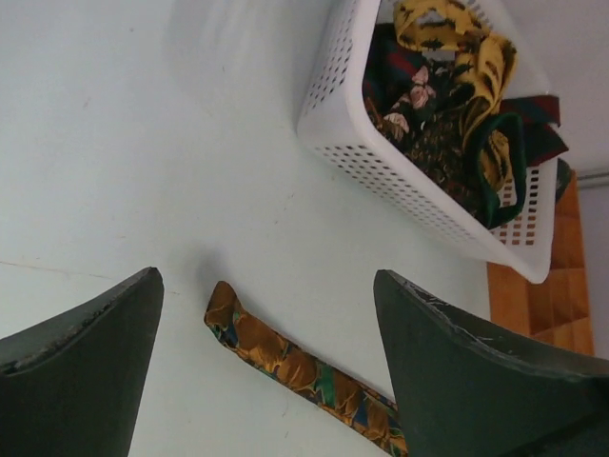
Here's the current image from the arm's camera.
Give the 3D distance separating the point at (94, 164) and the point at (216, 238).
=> 10.2 centimeters.
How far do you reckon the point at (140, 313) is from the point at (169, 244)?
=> 17.1 centimeters.
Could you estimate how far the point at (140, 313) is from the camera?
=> 12.1 centimeters.
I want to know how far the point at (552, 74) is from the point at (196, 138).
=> 53.8 centimeters.
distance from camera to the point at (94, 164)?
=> 25.4 centimeters.
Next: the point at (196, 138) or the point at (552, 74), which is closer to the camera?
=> The point at (196, 138).
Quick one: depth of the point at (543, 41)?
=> 54.0 centimeters.
